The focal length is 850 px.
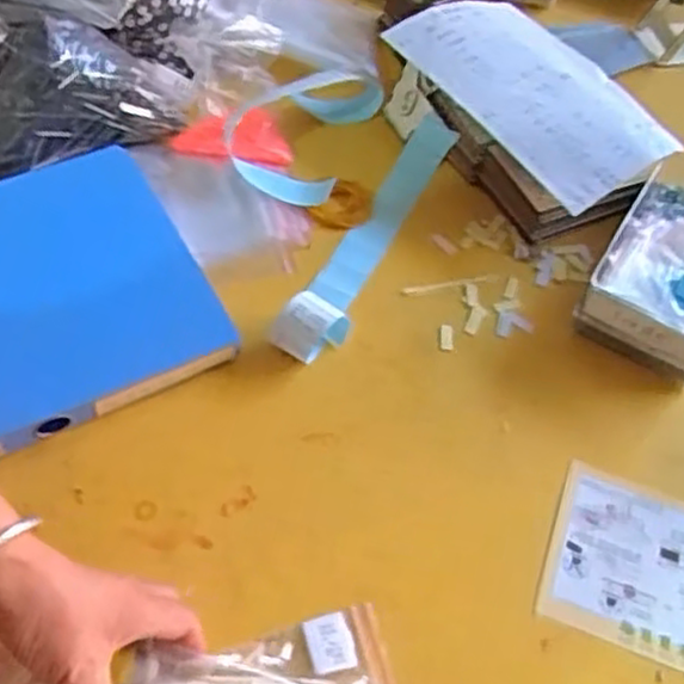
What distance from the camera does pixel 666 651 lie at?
624 mm

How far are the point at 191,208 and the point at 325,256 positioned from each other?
0.472 ft

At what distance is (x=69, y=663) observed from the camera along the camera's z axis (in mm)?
470

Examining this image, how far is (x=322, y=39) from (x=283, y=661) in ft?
2.316

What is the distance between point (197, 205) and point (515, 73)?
1.173 feet

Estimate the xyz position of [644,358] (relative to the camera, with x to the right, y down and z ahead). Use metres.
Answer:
(0.274, 0.015, 0.772)

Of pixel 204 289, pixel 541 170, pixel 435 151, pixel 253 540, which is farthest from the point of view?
pixel 435 151

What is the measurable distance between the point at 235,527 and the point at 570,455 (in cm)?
28.2

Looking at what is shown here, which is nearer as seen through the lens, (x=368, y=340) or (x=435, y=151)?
(x=368, y=340)

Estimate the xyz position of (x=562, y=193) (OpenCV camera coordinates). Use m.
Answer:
(0.209, -0.140, 0.801)

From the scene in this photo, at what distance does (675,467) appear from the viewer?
0.711m

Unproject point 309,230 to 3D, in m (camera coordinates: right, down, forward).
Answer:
(-0.032, -0.110, 0.841)

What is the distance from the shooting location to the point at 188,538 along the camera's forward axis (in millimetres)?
650

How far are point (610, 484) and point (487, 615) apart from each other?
15.7cm

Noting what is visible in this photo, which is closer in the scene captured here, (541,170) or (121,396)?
(121,396)

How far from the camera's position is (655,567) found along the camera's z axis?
0.659 m

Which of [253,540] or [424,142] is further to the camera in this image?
[424,142]

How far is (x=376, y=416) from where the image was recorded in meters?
0.729

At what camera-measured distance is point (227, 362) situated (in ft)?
2.428

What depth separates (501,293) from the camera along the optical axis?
81.4 cm

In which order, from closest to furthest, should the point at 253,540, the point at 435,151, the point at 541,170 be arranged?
the point at 253,540, the point at 541,170, the point at 435,151

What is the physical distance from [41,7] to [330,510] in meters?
0.540

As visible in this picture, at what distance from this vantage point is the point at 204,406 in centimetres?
71.6
